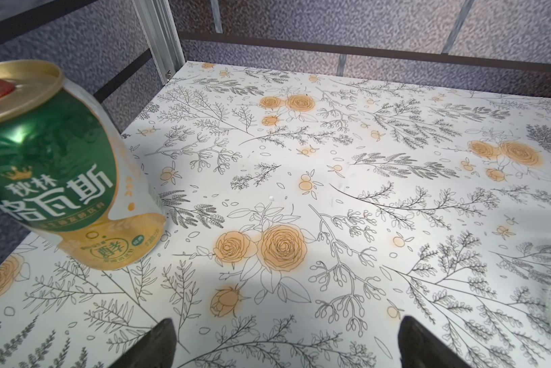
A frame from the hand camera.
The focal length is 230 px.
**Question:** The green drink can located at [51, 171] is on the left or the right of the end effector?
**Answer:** left

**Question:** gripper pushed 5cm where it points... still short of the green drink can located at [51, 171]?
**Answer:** nope

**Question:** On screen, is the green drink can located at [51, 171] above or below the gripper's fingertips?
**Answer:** above

